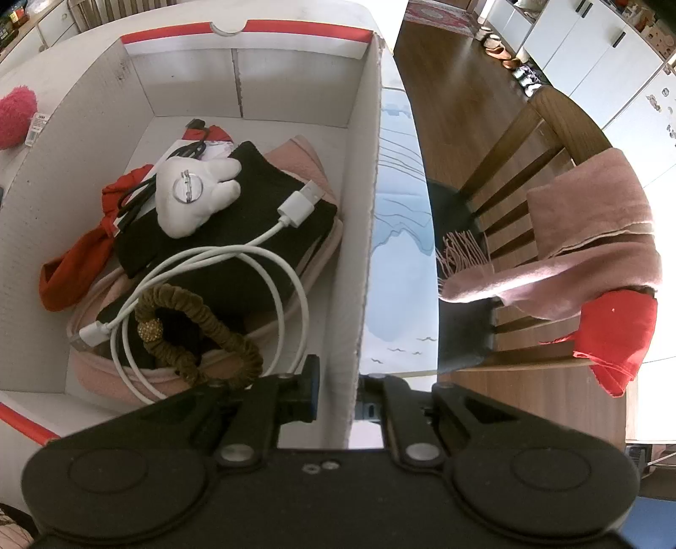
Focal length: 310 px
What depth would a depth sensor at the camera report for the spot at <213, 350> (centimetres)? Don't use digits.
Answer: Seventeen centimetres
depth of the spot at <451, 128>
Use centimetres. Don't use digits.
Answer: One hundred twenty-six centimetres
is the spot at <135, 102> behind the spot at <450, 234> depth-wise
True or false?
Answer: False
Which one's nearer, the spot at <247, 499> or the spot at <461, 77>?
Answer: The spot at <247, 499>
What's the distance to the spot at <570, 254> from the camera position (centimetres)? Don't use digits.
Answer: Thirty-six centimetres
